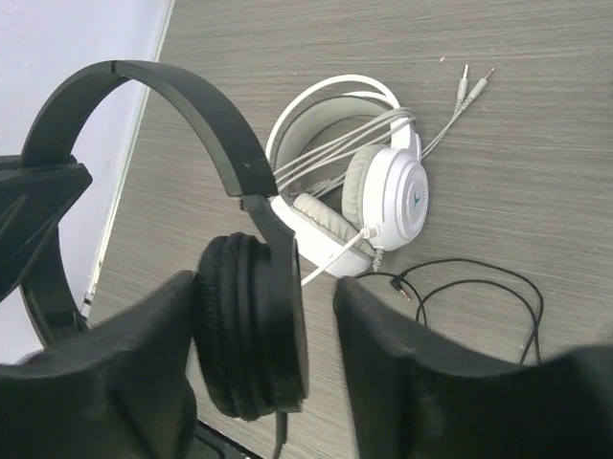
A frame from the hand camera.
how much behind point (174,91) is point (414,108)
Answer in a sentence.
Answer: With point (174,91) set to zero depth, point (414,108) sits at 13.1 inches.
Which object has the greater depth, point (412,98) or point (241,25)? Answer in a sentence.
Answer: Of point (412,98) and point (241,25), the more remote from the camera is point (241,25).
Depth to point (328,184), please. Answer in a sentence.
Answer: Point (328,184) sits 19.4 inches from the camera.
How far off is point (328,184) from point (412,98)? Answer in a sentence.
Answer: Point (412,98) and point (328,184) sit about 5.2 inches from each other.
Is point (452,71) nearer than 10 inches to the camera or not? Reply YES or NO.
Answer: NO
